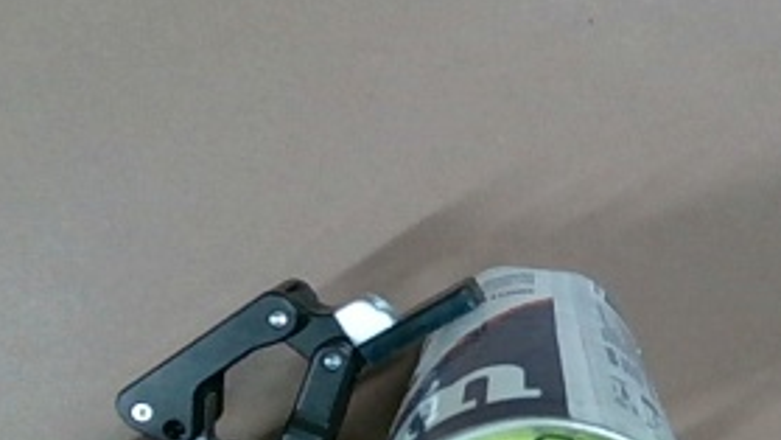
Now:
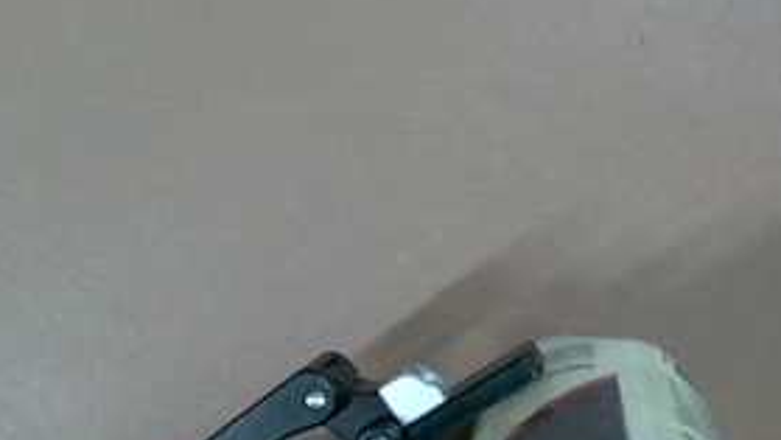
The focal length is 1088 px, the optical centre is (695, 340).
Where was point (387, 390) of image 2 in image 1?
[342, 314]
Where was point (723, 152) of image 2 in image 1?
[658, 125]
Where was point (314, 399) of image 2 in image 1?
[277, 318]
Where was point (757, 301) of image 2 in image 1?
[684, 260]
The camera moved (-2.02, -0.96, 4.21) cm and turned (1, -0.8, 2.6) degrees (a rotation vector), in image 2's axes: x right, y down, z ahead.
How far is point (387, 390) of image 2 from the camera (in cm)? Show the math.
Match in image 1: (342, 314)
Lens distortion: small
Without the rotation = (342, 314) rotated by (-1, 0.8, -2.6) degrees = (358, 349)
Parallax in y = 349 - 390 = -41 px
Pixels from centre = 349 - 340 = 9 px
Depth = (focal length * move down - pixels from centre * move ahead) / parallax = (1088 * (-0.96) - 9 * 4.21) / (-41) = (-1044.48 - 37.89) / (-41) = -1082.37 / (-41) = 26.4 cm
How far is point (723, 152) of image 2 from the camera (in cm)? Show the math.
Match in image 1: (658, 125)
Lens distortion: small
Without the rotation = (658, 125) rotated by (-1, 0.8, -2.6) degrees = (664, 146)
Parallax in x = 664 - 723 = -59 px
Pixels from centre = 664 - 695 = -31 px
Depth = (focal length * move right - pixels from centre * move ahead) / parallax = (1088 * (-2.02) - (-31) * 4.21) / (-59) = (-2197.76 - (-130.51)) / (-59) = -2067.25 / (-59) = 35.0 cm
